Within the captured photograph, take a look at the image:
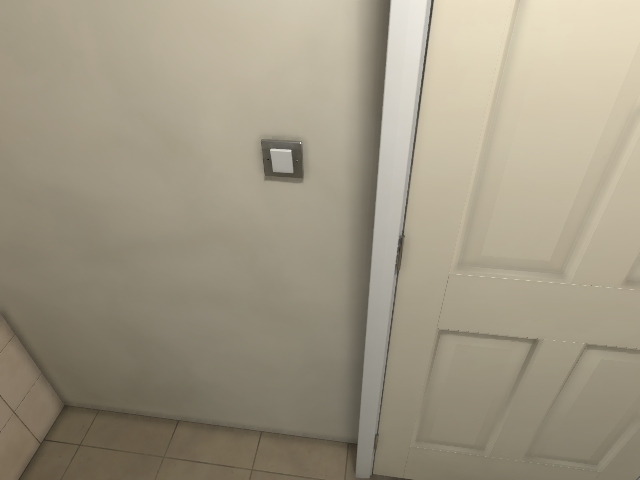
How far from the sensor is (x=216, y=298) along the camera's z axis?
50.76 inches

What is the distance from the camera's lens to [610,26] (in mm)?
638

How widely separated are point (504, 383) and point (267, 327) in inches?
25.97

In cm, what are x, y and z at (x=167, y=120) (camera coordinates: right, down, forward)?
(-31.5, -24.7, 94.9)

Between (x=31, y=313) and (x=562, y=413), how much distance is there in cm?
160.9

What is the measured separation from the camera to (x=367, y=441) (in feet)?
4.726

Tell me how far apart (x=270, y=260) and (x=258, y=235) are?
83 millimetres

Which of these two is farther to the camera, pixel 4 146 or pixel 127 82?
pixel 4 146

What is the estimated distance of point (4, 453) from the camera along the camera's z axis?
1553mm

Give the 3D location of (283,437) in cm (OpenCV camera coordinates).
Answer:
(-13.8, 74.4, 172.9)

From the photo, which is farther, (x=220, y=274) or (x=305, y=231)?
(x=220, y=274)

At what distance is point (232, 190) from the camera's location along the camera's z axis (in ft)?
3.411

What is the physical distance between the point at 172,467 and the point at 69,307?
697mm

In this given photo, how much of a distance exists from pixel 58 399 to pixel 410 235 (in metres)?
1.631

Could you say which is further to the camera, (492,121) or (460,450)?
(460,450)

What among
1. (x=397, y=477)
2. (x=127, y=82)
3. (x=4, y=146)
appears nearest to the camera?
(x=127, y=82)

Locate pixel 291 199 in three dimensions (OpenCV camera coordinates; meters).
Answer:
(-0.064, -0.091, 1.032)

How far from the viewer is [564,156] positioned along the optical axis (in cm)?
76.8

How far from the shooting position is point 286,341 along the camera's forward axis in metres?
1.370

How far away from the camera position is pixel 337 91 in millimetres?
857

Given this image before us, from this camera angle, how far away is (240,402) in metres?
1.637

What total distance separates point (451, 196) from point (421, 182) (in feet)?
0.207

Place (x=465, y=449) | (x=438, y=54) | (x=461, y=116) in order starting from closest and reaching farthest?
(x=438, y=54) → (x=461, y=116) → (x=465, y=449)
